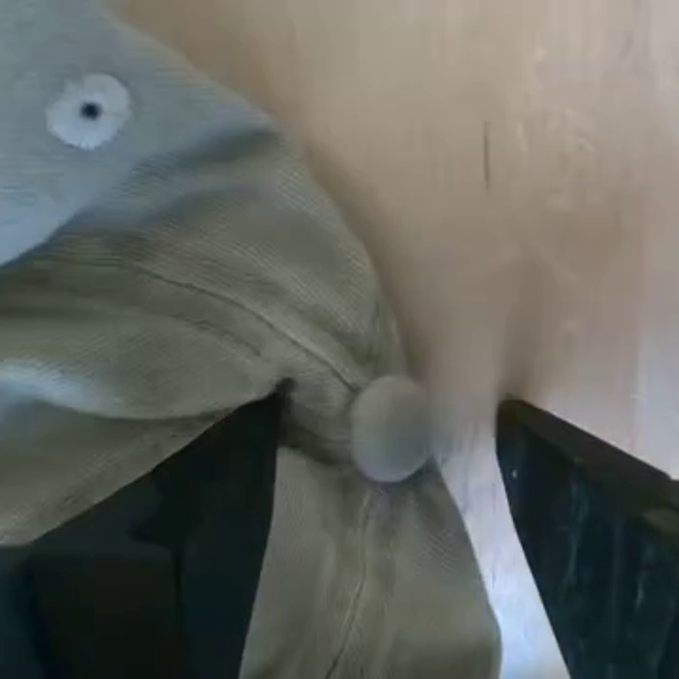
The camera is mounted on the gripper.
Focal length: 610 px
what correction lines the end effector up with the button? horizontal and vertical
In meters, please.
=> Left 0.002 metres and up 0.010 metres.
